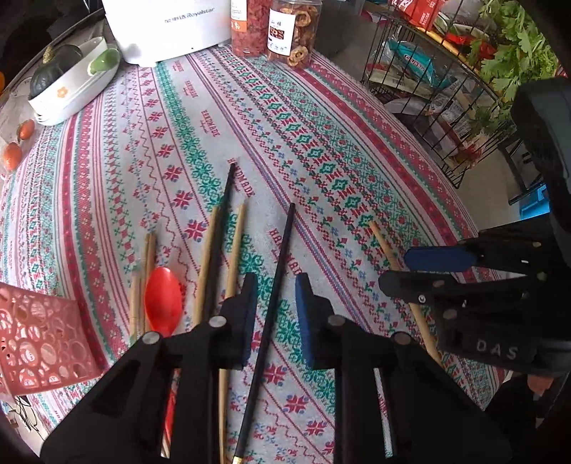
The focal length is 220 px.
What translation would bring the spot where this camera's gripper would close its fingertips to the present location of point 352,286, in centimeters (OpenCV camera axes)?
(5.4, 0.8, 1.2)

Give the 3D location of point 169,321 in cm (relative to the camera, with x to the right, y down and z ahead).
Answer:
(-7.0, 6.4, 12.3)

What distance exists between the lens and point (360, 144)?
0.618 ft

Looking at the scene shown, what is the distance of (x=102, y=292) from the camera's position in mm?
126

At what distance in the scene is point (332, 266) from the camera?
14.7 centimetres

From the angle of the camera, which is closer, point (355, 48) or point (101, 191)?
point (101, 191)

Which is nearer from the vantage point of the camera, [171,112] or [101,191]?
[101,191]

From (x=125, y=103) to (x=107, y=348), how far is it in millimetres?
267

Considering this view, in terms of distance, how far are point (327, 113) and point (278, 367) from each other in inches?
8.95

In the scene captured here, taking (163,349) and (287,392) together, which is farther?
(287,392)

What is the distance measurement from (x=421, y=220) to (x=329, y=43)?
2.796ft

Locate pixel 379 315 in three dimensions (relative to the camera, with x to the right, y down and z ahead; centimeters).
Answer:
(7.5, 6.5, 13.5)

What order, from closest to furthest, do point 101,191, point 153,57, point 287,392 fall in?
point 287,392 < point 101,191 < point 153,57

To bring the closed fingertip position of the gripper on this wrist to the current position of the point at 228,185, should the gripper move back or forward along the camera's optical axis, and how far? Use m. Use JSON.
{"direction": "forward", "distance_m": 0.032}

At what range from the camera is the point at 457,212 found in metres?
0.164

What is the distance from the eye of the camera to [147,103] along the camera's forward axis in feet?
0.636

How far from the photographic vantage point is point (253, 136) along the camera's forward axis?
0.184m

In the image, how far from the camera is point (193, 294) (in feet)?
0.442

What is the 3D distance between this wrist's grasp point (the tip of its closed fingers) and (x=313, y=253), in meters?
0.036

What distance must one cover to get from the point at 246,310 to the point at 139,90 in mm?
288

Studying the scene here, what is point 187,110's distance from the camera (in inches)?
7.57

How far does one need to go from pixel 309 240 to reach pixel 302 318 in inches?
2.79

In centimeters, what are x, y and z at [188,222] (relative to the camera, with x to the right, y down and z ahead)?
(-6.4, -0.1, 15.2)

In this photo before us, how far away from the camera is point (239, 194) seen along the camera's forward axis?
163 mm

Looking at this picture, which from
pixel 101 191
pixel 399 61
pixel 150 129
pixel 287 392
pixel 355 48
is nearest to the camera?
pixel 287 392

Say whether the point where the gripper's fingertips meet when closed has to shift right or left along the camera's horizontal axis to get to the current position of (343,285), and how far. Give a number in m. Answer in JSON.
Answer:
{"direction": "right", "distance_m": 0.047}

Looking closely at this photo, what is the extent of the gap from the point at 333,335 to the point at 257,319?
0.070 metres
